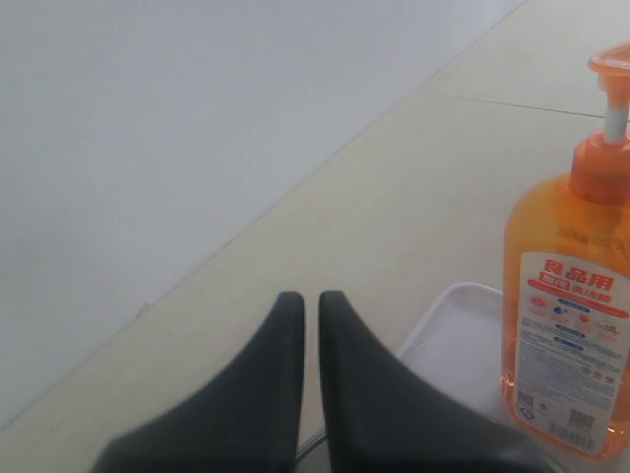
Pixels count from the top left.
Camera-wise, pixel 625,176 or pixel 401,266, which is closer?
pixel 625,176

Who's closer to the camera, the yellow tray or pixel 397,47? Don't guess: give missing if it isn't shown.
missing

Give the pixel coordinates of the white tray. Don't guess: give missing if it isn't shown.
443,326

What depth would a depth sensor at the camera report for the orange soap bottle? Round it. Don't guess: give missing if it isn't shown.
0.26 m

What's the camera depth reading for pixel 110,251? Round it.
0.52 m

